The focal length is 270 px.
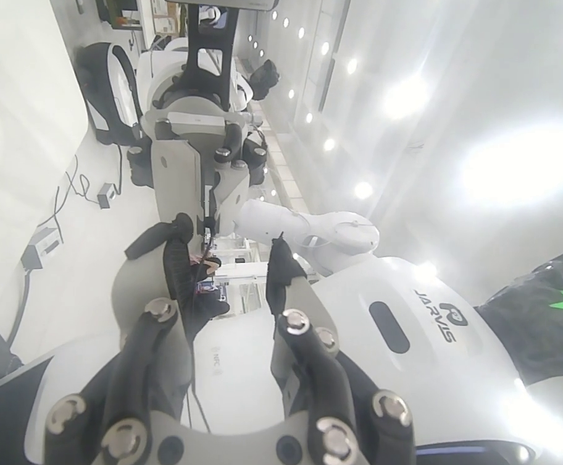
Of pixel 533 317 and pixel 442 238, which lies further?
pixel 442 238

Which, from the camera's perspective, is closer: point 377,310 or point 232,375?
point 232,375

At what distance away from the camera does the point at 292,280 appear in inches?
4.36

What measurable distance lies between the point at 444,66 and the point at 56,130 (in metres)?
4.911

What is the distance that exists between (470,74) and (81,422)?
16.277 ft

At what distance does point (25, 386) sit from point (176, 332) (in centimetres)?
57.6

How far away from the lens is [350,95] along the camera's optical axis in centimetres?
550.8

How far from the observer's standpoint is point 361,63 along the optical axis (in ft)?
17.270

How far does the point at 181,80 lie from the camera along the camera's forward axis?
8.62 inches

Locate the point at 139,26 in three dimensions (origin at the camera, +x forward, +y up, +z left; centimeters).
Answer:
(247.8, 185.5, 130.9)

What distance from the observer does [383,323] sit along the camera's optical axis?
1.220 feet

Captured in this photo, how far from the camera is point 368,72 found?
5.138 meters

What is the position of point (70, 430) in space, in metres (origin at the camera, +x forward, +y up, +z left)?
(0.054, -0.047, 0.050)

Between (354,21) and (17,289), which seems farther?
(354,21)

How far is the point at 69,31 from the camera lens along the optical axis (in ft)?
5.876

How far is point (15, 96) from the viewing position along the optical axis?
342mm

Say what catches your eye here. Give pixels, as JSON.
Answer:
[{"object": "thin dark strand", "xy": [200, 409]}]

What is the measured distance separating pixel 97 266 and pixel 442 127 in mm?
4608
